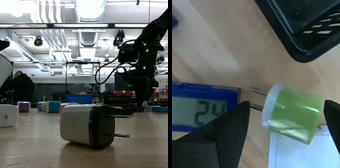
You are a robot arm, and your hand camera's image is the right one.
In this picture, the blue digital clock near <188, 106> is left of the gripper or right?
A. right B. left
B
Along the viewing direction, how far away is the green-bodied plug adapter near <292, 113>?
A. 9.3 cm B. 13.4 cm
A
